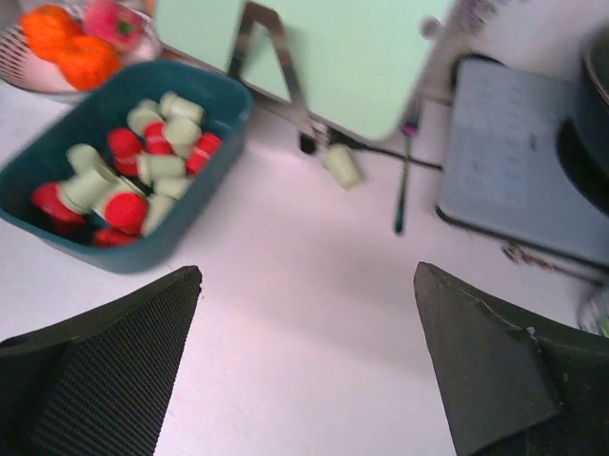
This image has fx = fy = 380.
Q1. Tell me if the surface at <374, 20> is beyond 85 centimeters from the camera.
A1. no

Q2. the camera and the surface at <374, 385> less than 70 centimeters apart?
A2. yes

Q3. Given the surface at <377, 217> and the surface at <137, 263>, return the one farther from the camera.
A3. surface at <377, 217>

Q4. How far from the surface at <121, 199> is the surface at <137, 263>, in centimetres? Digits only.
A4. 6

Q5. Work out which of the surface at <121, 199> and the surface at <328, 96> is closer to the camera.
A5. surface at <121, 199>

Q6. Range to the surface at <232, 50>, in centimetres? Digits only.
A6. 41

Q7. Give me the direct distance from the surface at <374, 20> to the surface at <374, 385>. (in centimetres) Digits only.
A7. 33

